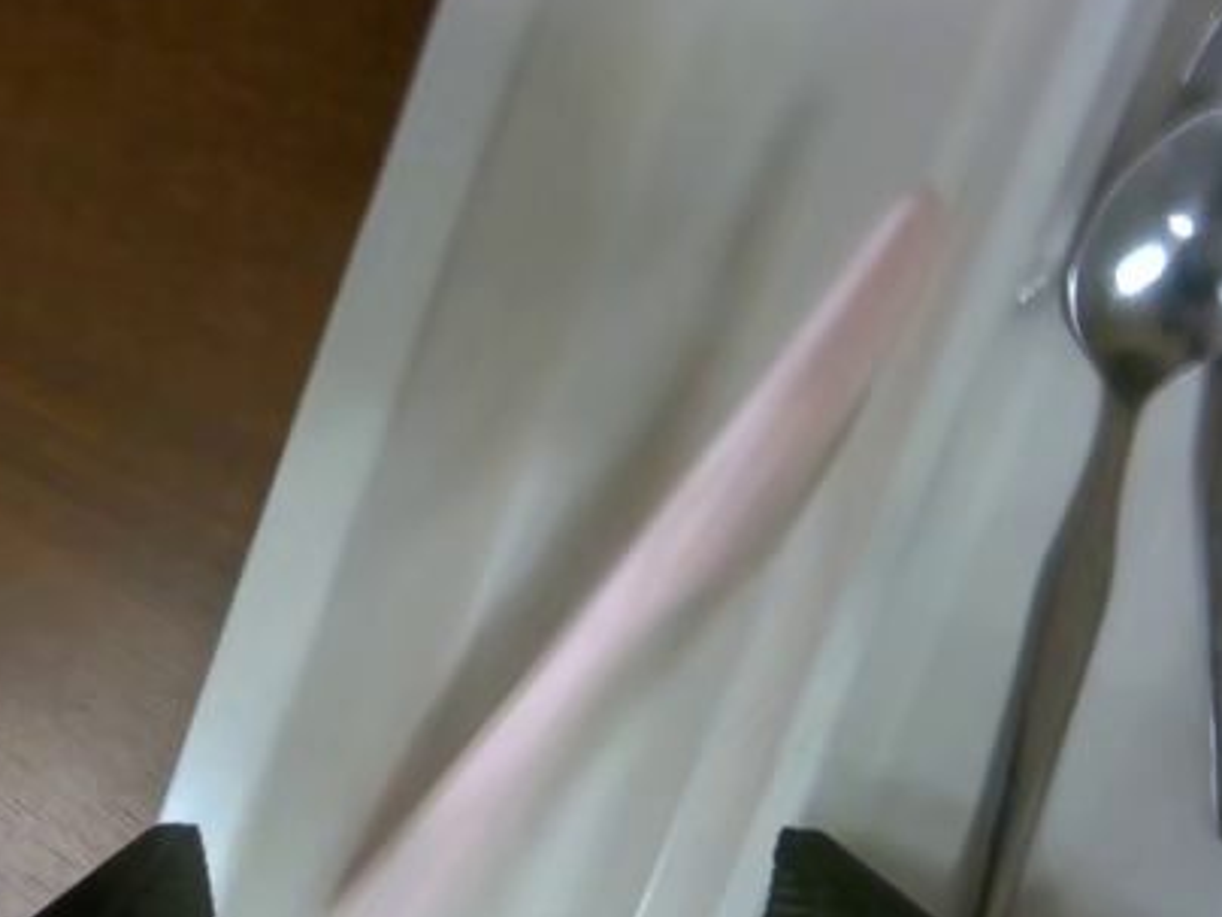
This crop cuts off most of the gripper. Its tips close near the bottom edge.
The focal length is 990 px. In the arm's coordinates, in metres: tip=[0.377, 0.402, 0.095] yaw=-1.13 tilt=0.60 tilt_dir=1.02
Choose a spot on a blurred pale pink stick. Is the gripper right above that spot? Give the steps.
Blurred pale pink stick: at (682, 564)
Going straight down, the gripper lands at: (664, 723)
Error right in the picture: about 0.003 m
Error up in the picture: about 0.030 m
Picture right, in the arm's axes = (cos(yaw), sin(yaw)) = (cos(-1.13), sin(-1.13)) = (0.427, -0.904)
Picture up, in the arm's axes = (-sin(yaw), cos(yaw)) = (0.904, 0.427)
Move = error right * picture right + error up * picture up = 0.003 * (0.427, -0.904) + 0.030 * (0.904, 0.427) = (0.028, 0.010) m
Target = tip + move = (0.377, 0.402) + (0.028, 0.010) = (0.405, 0.412) m
Distance to move = sqrt(0.028^2 + 0.010^2) = 0.030 m
Lined up (within 0.02 m)? 0.030 >= 0.02, so no
